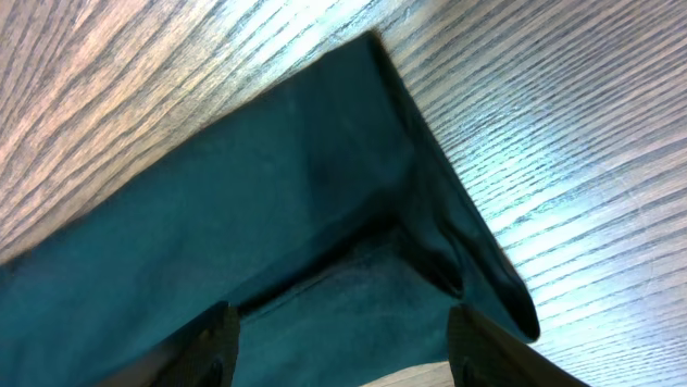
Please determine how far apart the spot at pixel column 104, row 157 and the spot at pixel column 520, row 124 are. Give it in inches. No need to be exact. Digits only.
7

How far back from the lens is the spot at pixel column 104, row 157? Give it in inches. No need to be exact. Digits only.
7

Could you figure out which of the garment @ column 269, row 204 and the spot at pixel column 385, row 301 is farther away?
spot at pixel column 385, row 301

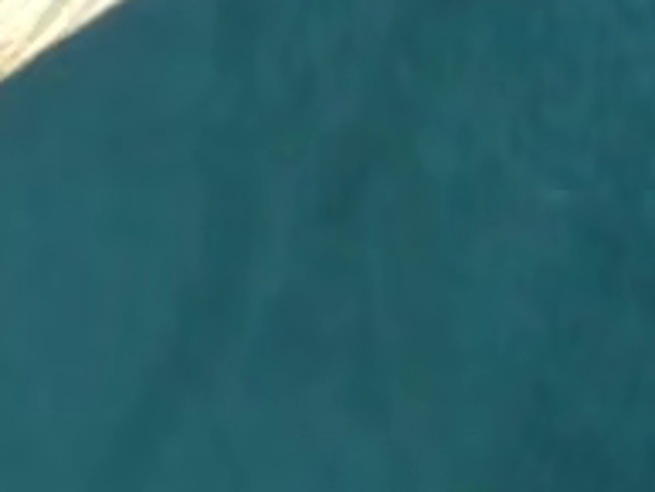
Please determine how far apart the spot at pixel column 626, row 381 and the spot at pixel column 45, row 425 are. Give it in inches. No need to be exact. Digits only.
6

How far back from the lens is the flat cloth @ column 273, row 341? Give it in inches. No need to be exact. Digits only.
11

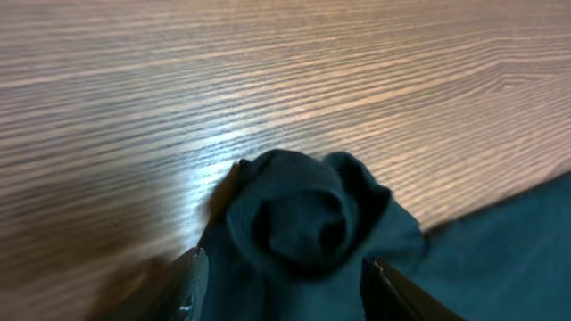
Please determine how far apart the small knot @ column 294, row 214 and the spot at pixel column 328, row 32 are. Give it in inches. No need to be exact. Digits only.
5

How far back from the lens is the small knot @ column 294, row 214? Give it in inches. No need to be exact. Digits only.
6

